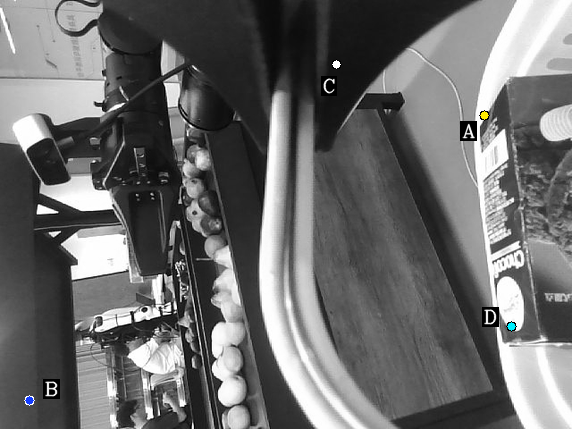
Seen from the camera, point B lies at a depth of 1.252 meters.
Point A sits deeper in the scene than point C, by 0.157 meters.
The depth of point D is 0.241 meters.
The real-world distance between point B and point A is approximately 1.431 meters.
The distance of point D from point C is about 0.214 meters.
